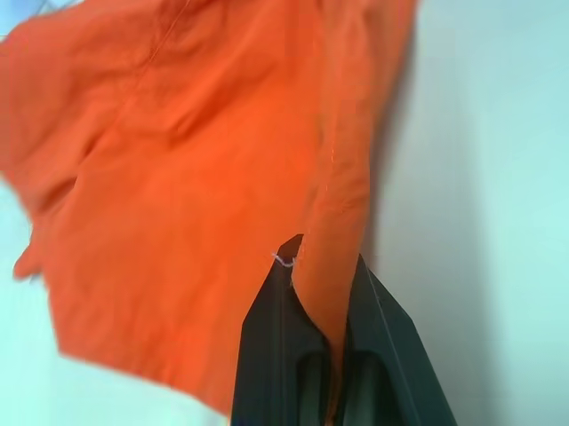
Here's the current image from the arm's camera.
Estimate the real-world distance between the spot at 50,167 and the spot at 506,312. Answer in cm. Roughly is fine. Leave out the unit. 25
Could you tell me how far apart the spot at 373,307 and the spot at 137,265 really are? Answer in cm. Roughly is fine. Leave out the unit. 15
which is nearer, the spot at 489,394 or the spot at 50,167 spot at 489,394
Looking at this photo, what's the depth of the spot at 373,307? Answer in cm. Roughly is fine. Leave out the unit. 6
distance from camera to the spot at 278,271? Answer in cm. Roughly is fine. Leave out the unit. 7
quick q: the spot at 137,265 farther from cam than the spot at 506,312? yes
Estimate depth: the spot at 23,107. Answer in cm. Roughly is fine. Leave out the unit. 23
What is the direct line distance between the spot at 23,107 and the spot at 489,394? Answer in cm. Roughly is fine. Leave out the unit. 29
